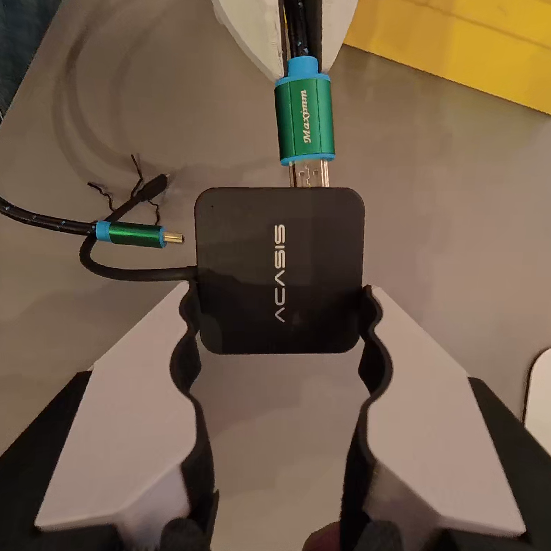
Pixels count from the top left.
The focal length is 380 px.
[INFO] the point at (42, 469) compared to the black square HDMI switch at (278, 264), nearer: the point at (42, 469)
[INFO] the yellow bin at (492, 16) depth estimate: 11 inches
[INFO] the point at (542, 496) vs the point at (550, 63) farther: the point at (550, 63)
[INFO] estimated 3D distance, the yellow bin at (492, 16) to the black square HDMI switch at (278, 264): 10 inches
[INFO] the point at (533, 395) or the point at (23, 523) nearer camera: the point at (23, 523)
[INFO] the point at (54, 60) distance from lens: 12 inches
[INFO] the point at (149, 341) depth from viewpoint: 4 inches
